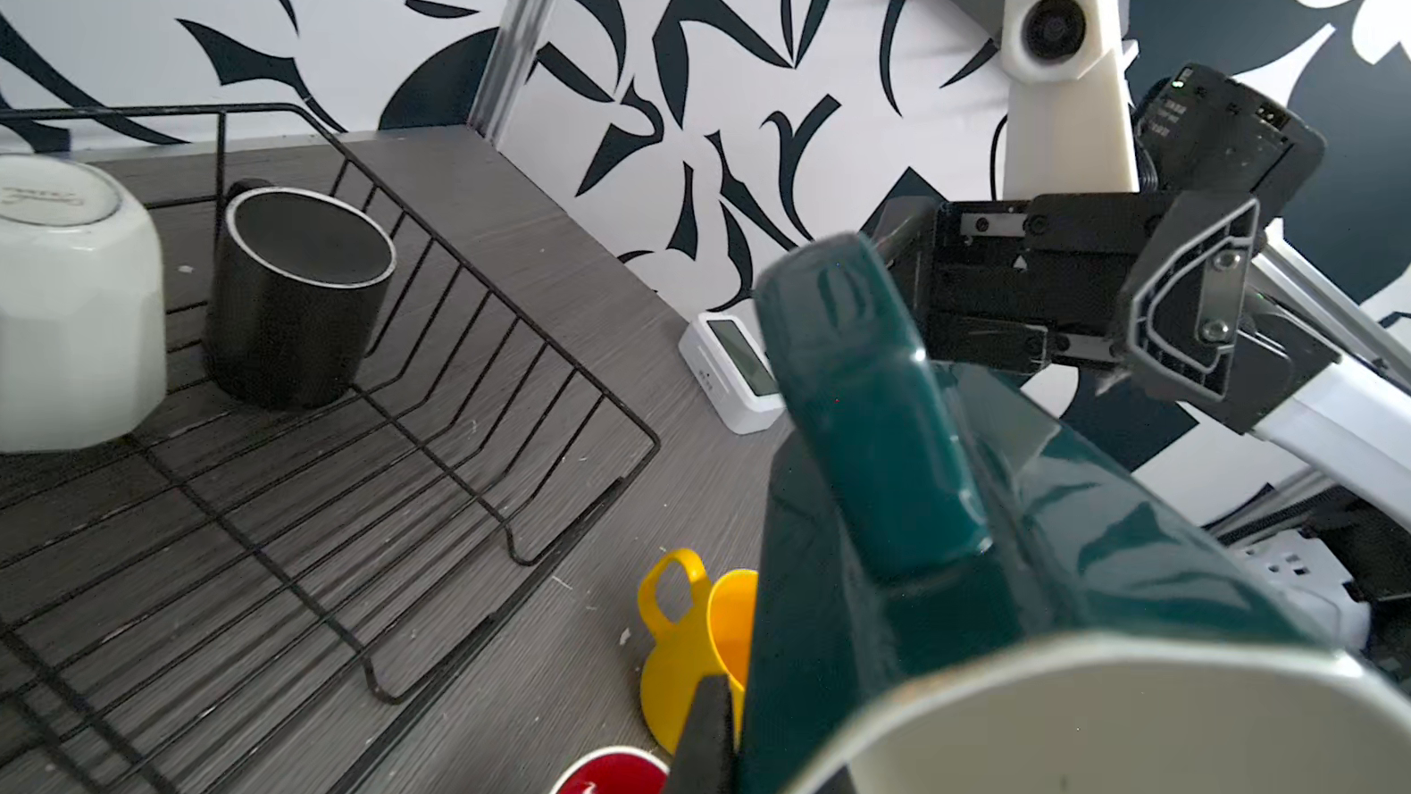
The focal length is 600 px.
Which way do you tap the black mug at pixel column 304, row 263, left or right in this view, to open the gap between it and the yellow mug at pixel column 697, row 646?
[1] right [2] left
[2]
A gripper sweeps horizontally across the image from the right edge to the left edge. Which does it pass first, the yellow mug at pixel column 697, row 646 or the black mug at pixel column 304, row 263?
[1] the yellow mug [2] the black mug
[1]
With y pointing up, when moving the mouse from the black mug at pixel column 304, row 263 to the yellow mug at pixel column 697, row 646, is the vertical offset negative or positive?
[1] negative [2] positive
[1]
